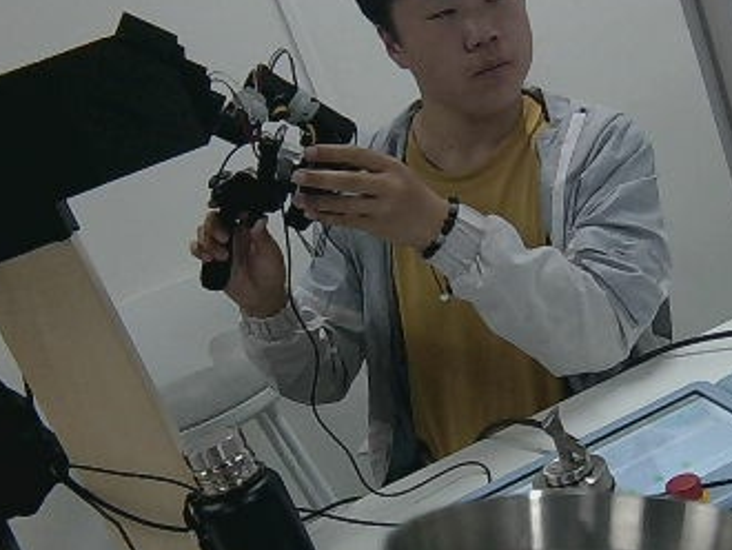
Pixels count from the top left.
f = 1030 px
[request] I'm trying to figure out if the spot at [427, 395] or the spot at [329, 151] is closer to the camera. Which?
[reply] The spot at [329, 151]
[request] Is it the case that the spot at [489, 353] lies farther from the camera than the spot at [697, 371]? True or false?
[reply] True
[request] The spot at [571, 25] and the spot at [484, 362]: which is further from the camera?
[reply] The spot at [571, 25]
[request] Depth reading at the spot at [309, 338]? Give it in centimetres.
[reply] About 127 cm
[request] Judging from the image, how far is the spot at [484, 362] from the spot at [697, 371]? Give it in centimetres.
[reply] About 29 cm
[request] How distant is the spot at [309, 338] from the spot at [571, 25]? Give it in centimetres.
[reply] About 150 cm
